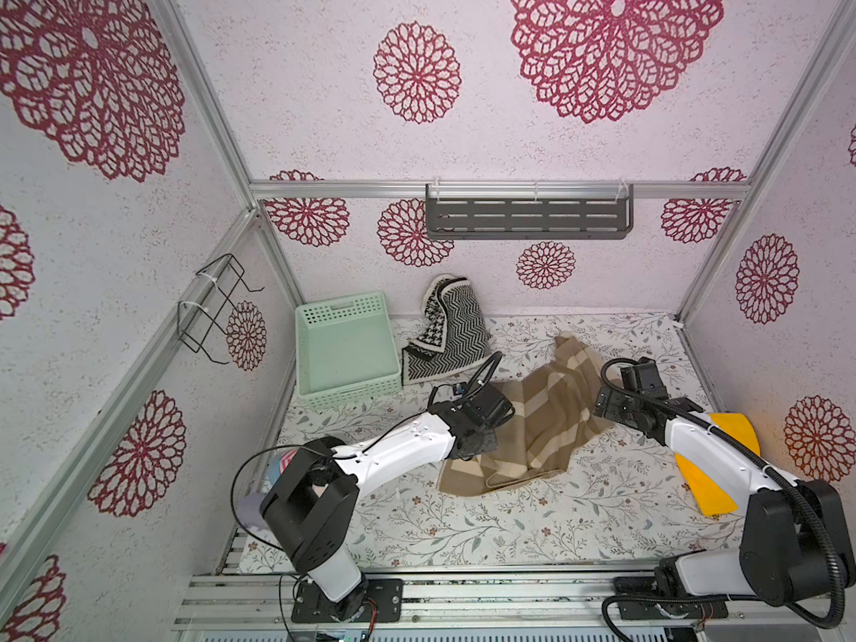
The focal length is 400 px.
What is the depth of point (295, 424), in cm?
100.5
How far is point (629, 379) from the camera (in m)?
0.726
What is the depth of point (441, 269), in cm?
115.0
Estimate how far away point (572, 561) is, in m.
0.815
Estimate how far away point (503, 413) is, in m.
0.706
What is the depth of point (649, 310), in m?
1.272
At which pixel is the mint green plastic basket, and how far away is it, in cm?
(353, 330), 123.1 cm
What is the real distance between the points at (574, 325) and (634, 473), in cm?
48.5
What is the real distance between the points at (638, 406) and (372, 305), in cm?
83.6
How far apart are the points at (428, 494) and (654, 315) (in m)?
0.876
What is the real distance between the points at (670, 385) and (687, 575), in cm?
55.5
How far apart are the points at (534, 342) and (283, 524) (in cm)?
85.1
